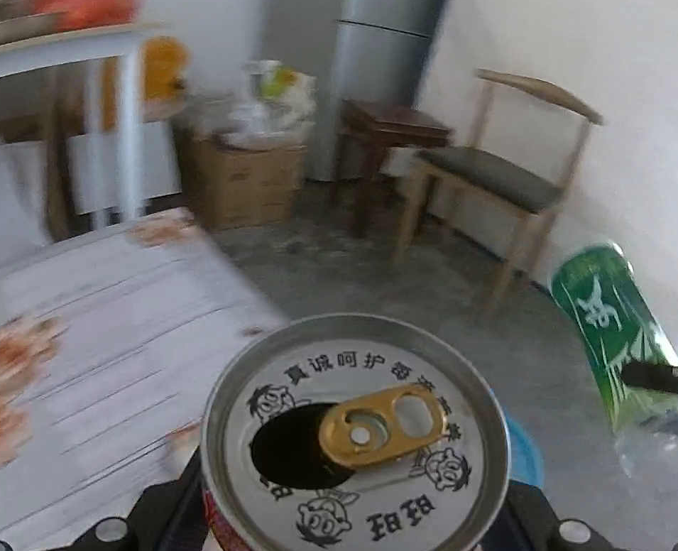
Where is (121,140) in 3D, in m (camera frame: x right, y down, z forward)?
(-0.375, -0.247, 0.672)

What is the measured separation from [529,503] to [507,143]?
1596 mm

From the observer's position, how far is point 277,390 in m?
0.088

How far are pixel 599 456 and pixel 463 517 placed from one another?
1104 mm

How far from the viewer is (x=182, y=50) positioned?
1.536 metres

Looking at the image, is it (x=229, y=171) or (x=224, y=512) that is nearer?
(x=224, y=512)

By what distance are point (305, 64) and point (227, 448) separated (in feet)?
6.331

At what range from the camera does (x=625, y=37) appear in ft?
3.464

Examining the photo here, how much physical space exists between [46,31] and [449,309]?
123.4 centimetres

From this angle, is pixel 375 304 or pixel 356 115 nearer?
pixel 375 304

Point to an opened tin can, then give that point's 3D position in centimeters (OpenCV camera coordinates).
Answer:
[353,457], at (0.3, 3.3, 7.4)

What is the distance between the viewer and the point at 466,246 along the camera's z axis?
168.4 cm

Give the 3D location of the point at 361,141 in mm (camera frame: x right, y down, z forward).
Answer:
(78, -464, 1455)

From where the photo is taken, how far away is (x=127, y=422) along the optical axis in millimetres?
272

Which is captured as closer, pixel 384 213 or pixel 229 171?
pixel 229 171

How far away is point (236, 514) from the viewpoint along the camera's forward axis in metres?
0.068

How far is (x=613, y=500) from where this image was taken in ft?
2.528

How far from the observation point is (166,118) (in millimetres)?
1519
